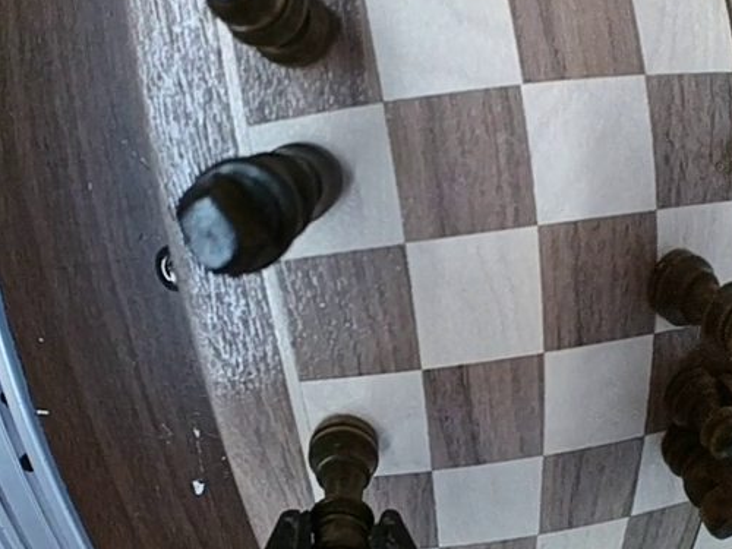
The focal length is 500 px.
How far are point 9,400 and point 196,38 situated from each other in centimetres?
16.0

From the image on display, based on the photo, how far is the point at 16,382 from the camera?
0.157 meters

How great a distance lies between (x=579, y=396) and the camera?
0.115 meters

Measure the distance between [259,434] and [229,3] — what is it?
10.2 centimetres

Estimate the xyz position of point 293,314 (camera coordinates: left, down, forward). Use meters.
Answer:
(0.017, 0.009, 0.114)

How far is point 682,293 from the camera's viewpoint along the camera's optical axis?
0.093m

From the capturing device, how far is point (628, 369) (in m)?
0.112

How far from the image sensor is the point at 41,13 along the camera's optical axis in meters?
0.119

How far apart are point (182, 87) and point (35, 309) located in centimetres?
10.3

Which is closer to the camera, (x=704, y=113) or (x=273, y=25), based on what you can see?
(x=273, y=25)

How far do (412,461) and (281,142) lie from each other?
0.085 meters

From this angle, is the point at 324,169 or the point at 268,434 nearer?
the point at 324,169

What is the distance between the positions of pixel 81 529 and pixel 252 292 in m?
0.163

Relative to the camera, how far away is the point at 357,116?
0.100 m

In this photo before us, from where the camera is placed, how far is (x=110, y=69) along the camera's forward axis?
0.405 feet

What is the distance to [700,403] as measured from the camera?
0.100 meters

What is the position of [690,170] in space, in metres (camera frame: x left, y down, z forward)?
(-0.076, -0.023, 0.097)

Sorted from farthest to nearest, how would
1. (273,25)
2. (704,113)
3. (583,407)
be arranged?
(583,407) → (704,113) → (273,25)

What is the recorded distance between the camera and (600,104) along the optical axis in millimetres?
96

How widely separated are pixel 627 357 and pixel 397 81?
85mm

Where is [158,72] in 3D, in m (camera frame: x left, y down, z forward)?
(0.047, -0.046, 0.100)

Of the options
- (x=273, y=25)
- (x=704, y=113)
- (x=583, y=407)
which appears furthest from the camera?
(x=583, y=407)

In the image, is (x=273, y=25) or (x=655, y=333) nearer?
(x=273, y=25)
